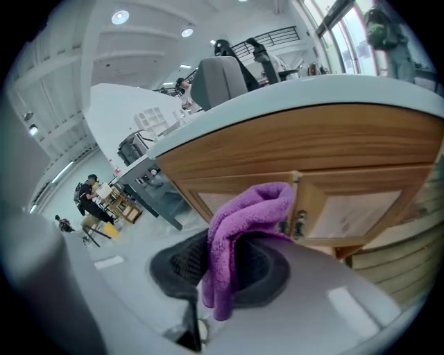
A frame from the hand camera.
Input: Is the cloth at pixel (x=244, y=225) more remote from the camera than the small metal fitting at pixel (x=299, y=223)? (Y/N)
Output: N
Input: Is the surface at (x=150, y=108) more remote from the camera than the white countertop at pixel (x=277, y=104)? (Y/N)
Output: Y
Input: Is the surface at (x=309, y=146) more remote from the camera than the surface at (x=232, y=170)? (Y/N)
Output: N
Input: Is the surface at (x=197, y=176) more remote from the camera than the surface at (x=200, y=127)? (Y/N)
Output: Y
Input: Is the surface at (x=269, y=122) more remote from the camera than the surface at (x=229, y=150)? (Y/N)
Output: N
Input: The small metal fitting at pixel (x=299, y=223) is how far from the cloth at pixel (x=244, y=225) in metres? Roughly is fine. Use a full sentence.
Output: Measured in 3D, the distance from the cloth at pixel (x=244, y=225) to the small metal fitting at pixel (x=299, y=223) is 0.19 m.
